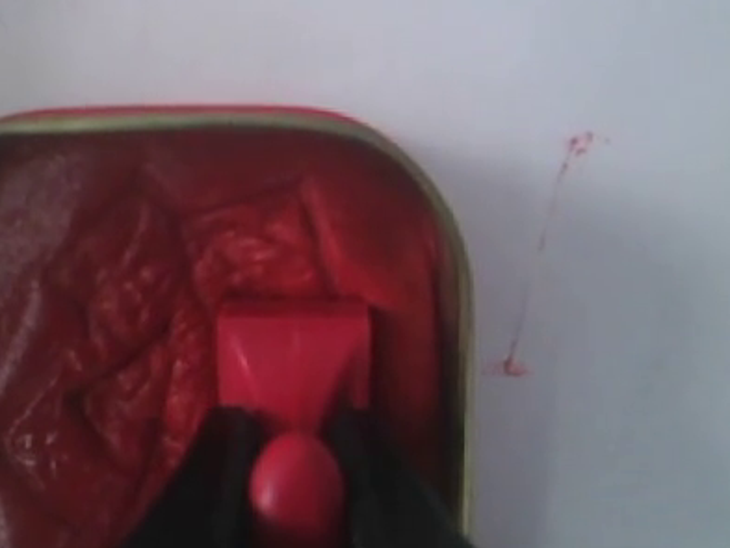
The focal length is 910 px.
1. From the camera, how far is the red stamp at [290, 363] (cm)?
11.4
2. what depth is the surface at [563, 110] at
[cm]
12.6
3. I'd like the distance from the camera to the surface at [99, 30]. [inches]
4.5
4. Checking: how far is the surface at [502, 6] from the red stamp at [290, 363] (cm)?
5.4
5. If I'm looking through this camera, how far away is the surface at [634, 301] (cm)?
13.4
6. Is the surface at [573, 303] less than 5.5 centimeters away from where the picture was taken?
no
